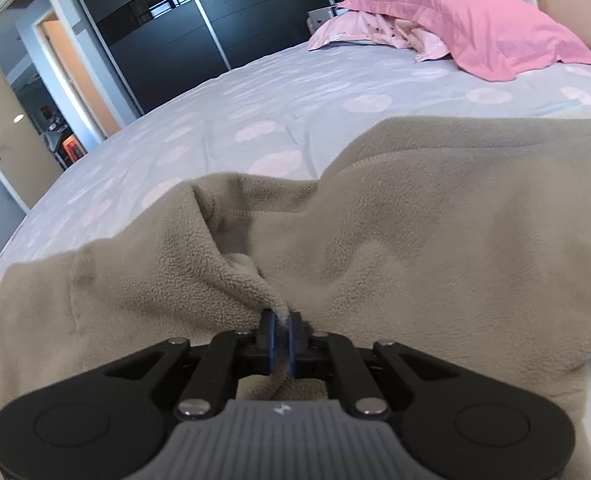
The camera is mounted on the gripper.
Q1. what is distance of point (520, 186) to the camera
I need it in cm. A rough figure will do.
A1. 16 centimeters

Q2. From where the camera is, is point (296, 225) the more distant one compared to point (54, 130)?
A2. no

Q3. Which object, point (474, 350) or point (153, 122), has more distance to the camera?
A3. point (153, 122)

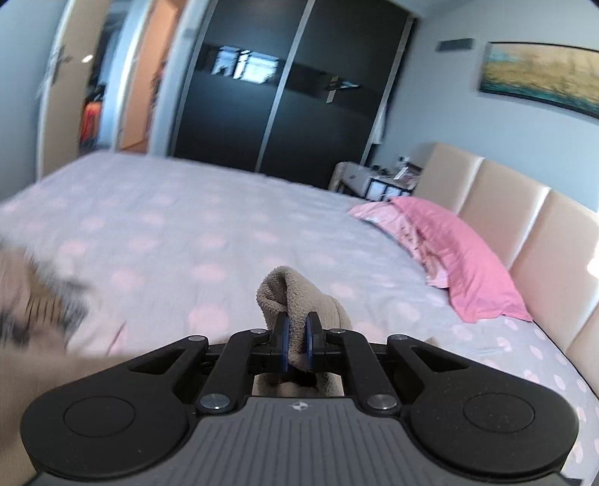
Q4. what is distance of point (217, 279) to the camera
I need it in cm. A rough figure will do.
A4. 58 centimeters

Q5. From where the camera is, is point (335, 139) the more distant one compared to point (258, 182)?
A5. yes

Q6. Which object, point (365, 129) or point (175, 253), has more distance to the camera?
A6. point (365, 129)

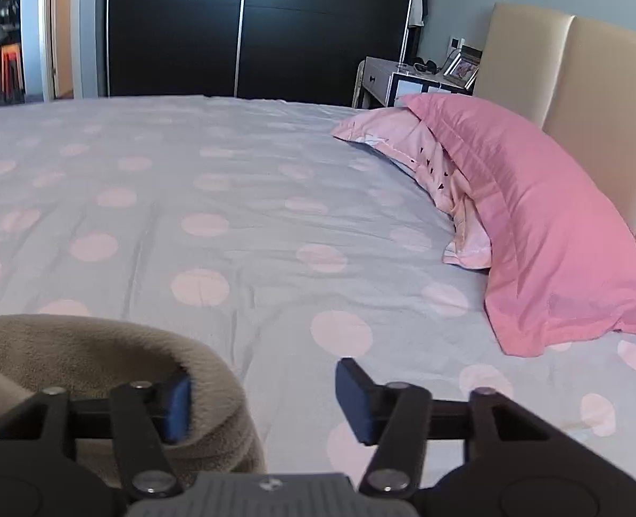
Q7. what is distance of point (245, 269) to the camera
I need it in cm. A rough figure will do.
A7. 51 centimeters

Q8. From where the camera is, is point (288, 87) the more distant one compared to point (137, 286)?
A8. yes

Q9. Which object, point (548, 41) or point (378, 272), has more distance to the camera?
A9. point (548, 41)

